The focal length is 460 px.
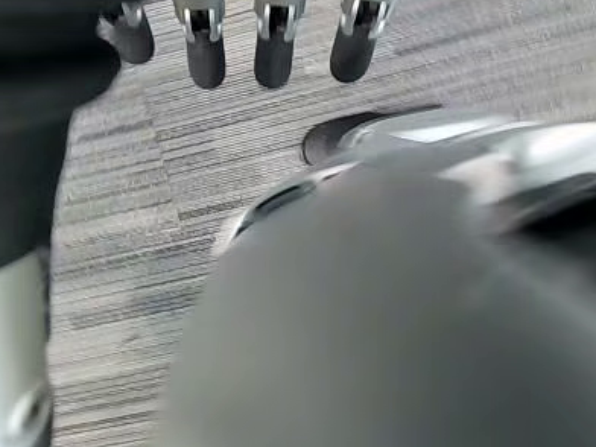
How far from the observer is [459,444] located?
0.09 meters

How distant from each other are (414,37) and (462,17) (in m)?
0.06

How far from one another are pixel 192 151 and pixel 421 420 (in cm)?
54.5

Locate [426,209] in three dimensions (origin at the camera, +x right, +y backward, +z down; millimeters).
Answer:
(42, -157, -5)

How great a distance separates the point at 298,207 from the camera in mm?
169

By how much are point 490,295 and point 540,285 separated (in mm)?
11

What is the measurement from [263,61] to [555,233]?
111 millimetres

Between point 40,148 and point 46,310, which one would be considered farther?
point 46,310

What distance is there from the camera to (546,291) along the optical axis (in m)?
0.11

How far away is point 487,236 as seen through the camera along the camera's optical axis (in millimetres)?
137

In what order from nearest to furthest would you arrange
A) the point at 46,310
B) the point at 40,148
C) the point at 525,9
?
the point at 40,148
the point at 46,310
the point at 525,9

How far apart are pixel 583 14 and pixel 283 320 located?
627 mm

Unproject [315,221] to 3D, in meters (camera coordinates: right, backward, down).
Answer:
(0.006, -0.157, -0.001)

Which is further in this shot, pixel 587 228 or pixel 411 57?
pixel 411 57

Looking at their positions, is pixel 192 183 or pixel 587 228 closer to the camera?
pixel 587 228

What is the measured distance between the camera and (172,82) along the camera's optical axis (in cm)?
58.4

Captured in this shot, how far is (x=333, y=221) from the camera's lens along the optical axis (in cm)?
15.5

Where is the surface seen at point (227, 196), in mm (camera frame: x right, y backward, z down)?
(-95, -604, -36)

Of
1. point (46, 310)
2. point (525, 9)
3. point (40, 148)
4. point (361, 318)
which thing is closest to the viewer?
point (40, 148)

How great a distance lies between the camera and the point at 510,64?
1.901ft

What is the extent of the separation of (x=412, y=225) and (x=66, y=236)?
1.960 feet

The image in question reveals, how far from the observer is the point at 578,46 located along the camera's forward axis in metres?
0.58

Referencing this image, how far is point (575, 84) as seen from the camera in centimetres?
58.6
